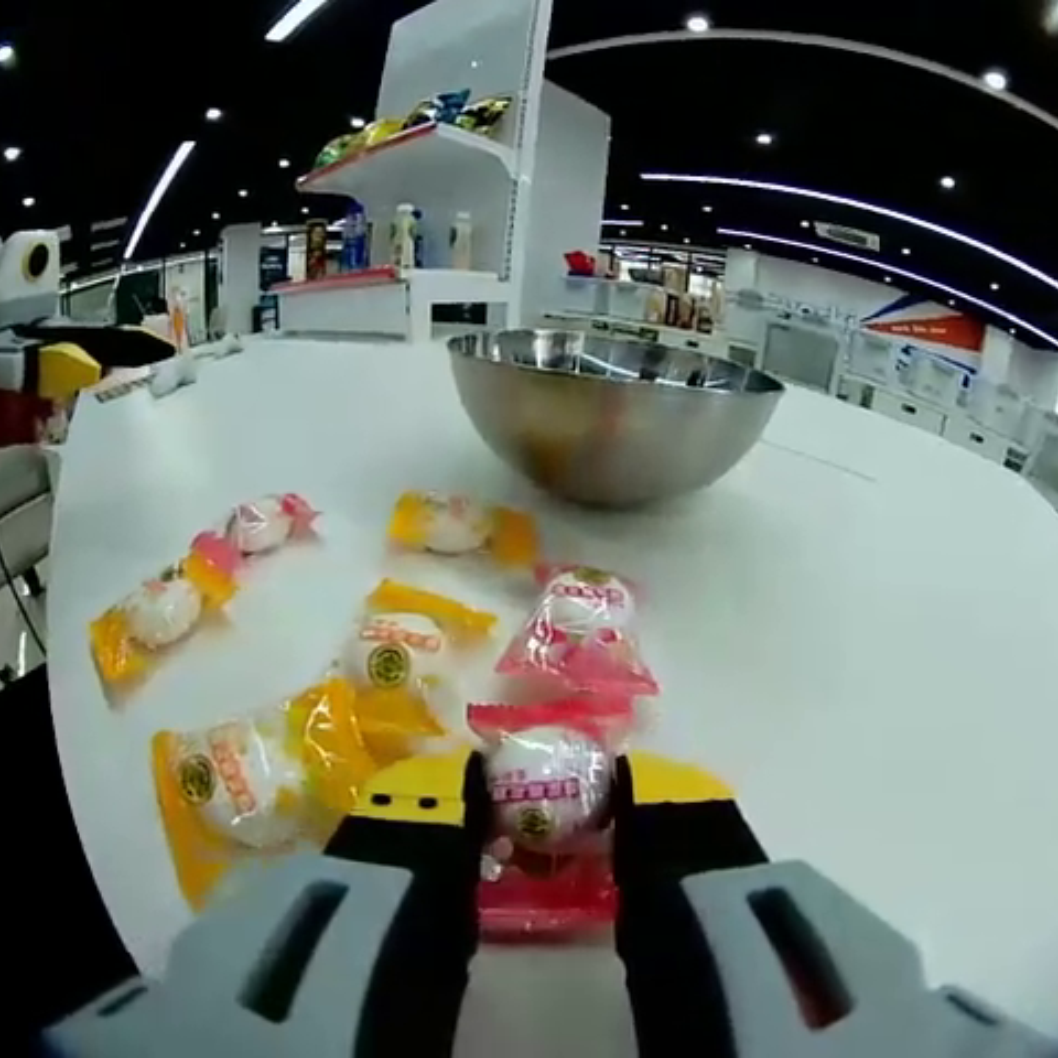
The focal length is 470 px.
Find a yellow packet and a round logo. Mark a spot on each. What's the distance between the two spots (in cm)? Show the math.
Yellow packet: pixel (435, 523), depth ~ 21.0 cm
Round logo: pixel (386, 666), depth ~ 13.2 cm
Gap in the image plane ~ 4.5 cm
Depth gap = 21.0 - 13.2 = 7.8 cm
Distance = sqrt(gap in the image plane**2 + depth gap**2) = sqrt(4.5**2 + 7.8**2) = 9.0 cm
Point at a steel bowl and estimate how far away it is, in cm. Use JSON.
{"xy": [611, 419], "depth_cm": 18.9}
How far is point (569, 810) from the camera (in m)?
0.094
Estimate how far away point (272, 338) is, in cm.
118.2
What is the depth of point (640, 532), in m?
0.255
